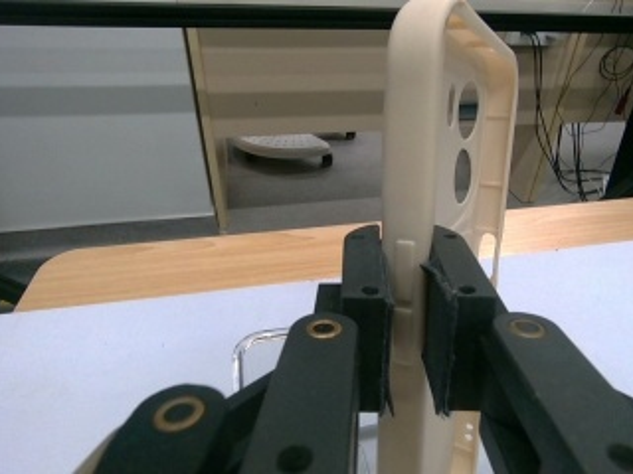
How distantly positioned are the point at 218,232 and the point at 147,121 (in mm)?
398

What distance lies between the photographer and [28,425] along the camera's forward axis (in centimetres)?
21.9

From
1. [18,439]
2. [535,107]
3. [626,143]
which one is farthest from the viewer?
[535,107]

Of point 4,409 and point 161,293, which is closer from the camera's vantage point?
point 4,409

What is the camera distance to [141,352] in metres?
0.26

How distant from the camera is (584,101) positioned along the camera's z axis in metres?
1.41

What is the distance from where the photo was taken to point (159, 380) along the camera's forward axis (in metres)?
0.24

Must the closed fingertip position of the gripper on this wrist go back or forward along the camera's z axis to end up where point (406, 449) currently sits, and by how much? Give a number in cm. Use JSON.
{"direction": "back", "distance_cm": 2.1}

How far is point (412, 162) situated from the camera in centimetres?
7.7

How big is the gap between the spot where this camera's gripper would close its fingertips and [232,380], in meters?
0.16

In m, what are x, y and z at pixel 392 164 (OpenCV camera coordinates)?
(0.014, -0.013, 0.078)

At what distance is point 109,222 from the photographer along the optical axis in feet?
4.56

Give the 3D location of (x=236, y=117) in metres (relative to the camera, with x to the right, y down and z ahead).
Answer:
(-0.233, -0.355, 1.297)

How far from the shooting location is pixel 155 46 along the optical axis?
1124 millimetres

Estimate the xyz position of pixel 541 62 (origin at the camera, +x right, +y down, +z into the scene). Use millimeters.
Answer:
(718, -561, 1302)

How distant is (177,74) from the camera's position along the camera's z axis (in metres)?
1.17

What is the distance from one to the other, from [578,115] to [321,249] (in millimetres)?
1484

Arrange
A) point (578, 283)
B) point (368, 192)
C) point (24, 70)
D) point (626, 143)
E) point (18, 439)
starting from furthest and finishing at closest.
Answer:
1. point (368, 192)
2. point (626, 143)
3. point (24, 70)
4. point (578, 283)
5. point (18, 439)

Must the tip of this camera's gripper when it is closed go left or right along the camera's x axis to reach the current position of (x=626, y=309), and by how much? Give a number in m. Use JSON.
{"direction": "right", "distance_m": 0.193}

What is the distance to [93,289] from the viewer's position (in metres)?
0.34

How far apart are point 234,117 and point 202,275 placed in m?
1.03

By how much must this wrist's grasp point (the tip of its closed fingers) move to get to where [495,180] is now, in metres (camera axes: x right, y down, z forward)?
(0.042, -0.027, 0.033)

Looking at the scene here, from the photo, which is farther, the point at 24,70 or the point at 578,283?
the point at 24,70

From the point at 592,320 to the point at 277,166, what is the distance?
1698 mm

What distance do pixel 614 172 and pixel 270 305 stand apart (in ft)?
4.84

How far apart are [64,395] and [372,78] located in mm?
1227
